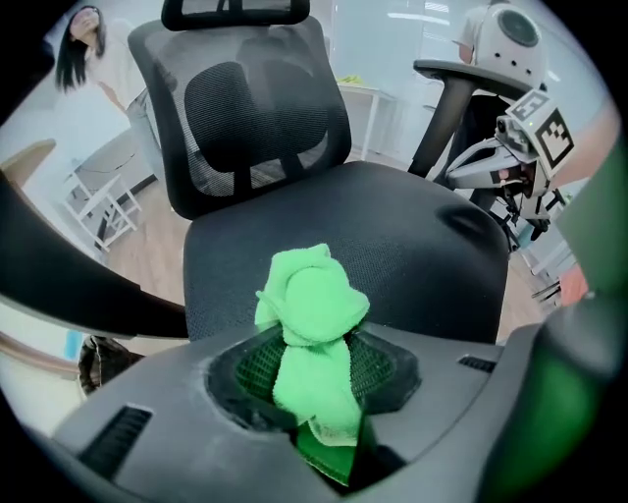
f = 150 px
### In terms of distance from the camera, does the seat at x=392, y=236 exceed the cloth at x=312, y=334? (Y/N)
Y

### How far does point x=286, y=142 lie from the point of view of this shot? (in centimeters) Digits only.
31.4

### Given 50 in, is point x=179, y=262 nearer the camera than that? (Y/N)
Y

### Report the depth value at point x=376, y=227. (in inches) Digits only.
7.6

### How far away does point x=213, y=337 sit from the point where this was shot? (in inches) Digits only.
2.6

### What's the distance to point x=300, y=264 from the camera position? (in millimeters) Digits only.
113

